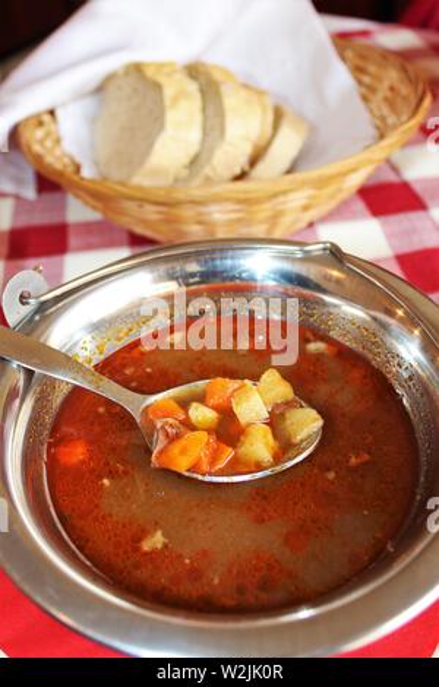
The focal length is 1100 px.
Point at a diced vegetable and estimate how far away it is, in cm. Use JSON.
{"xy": [182, 452], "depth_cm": 45.0}
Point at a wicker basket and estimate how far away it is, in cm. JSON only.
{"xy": [249, 198], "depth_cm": 55.2}
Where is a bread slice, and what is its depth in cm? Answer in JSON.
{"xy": [148, 124], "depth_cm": 62.8}
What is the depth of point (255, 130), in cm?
62.9
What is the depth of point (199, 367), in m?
0.505
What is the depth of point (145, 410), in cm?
47.7
